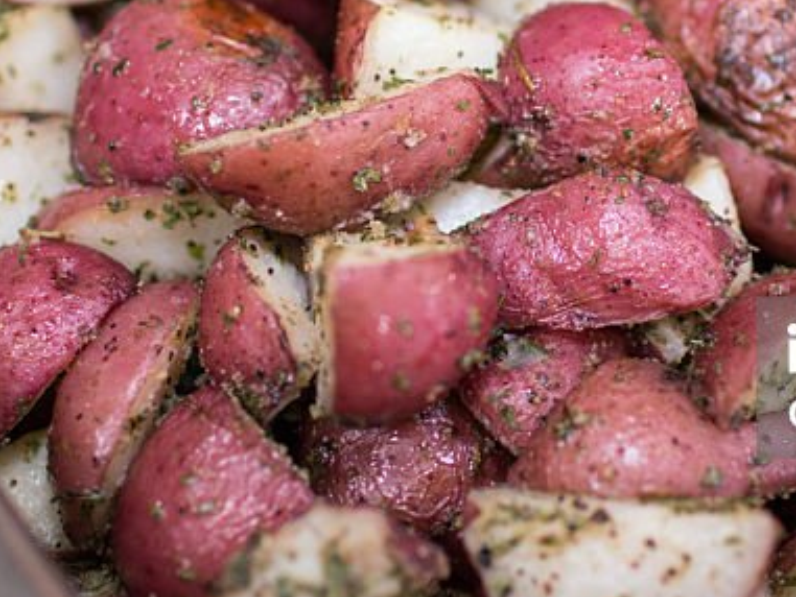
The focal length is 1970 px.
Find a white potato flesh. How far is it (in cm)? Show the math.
Location: (615, 568)
Edges: (469, 556), (767, 568)
Size in the image = √((767 - 469)² + (568 - 556)²) = 298 px
Actual size ≈ 4.8 cm
Distance = focal length × actual size / size in the image = 1970 × 4.8 / 298 = 31.7 cm
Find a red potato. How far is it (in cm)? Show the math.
Location: (347, 155)
Edges: (191, 180), (487, 122)
Size in the image = √((487 - 191)² + (180 - 122)²) = 302 px
Actual size ≈ 5.2 cm
Distance = focal length × actual size / size in the image = 1970 × 5.2 / 302 = 33.9 cm
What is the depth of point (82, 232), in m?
0.36
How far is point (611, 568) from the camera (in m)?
0.32
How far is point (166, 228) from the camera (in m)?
0.36
